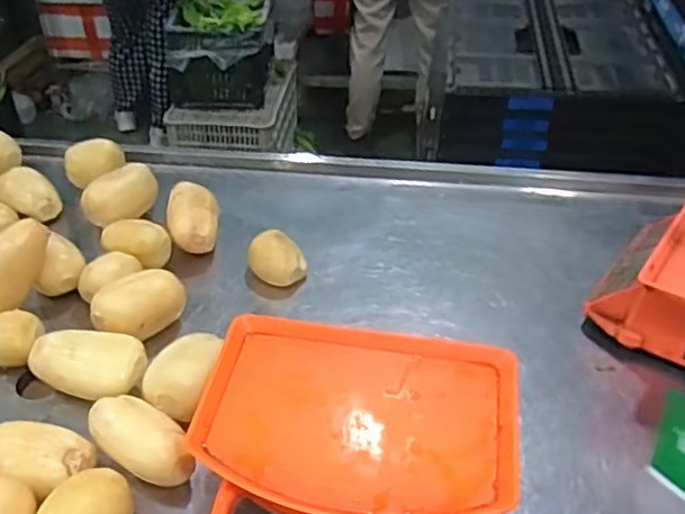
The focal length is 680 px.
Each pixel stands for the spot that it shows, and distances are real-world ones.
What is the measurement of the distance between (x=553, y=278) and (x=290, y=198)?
1.384 ft

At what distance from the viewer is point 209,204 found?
1.019m

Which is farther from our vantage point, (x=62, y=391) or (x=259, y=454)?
(x=62, y=391)

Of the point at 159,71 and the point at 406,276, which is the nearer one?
the point at 406,276

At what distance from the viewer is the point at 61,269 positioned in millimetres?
909

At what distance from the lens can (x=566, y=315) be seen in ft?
2.983

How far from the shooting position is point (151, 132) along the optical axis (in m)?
2.781

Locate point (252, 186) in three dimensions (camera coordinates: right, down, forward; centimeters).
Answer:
(-15.5, -11.7, 116.8)

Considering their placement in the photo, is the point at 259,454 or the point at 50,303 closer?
the point at 259,454

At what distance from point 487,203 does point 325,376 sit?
507 mm

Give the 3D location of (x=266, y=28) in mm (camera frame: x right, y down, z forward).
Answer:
(-259, -736, 2320)

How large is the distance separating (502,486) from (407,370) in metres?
0.151

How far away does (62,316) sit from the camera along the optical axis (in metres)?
0.904

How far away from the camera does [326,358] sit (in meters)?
0.699

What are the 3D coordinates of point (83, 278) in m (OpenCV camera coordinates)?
(-0.350, 0.028, 0.891)

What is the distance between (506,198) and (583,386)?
36.2 cm

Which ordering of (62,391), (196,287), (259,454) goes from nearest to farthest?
1. (259,454)
2. (62,391)
3. (196,287)

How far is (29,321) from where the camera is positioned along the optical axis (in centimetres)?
79.8

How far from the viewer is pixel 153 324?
2.728 feet

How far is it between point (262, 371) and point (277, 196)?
20.12 inches

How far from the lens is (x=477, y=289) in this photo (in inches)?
37.74

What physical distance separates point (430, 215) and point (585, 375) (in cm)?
34.1

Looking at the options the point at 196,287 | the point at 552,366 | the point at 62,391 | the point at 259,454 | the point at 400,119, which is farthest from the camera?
the point at 400,119
